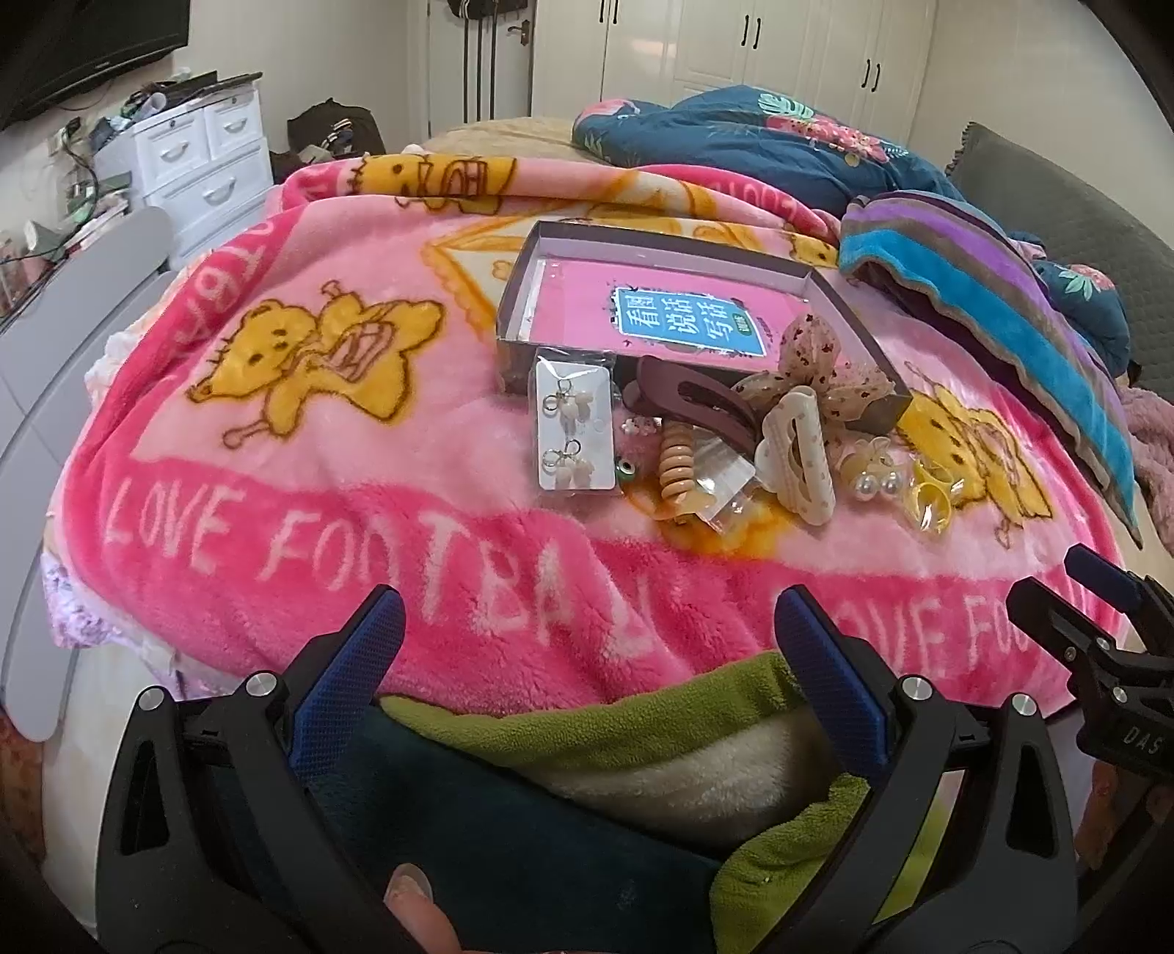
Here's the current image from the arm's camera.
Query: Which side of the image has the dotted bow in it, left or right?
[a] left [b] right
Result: b
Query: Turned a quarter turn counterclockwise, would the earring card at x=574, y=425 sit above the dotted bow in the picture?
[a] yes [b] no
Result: b
